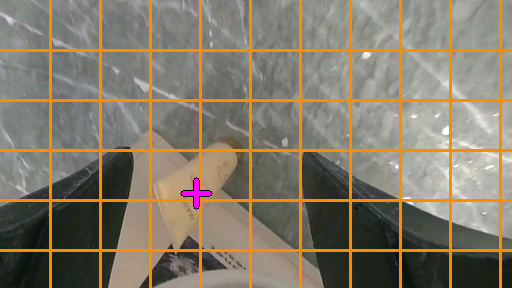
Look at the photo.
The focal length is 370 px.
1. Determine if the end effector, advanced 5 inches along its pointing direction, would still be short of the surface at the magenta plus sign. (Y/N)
N
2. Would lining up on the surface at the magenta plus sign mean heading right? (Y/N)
N
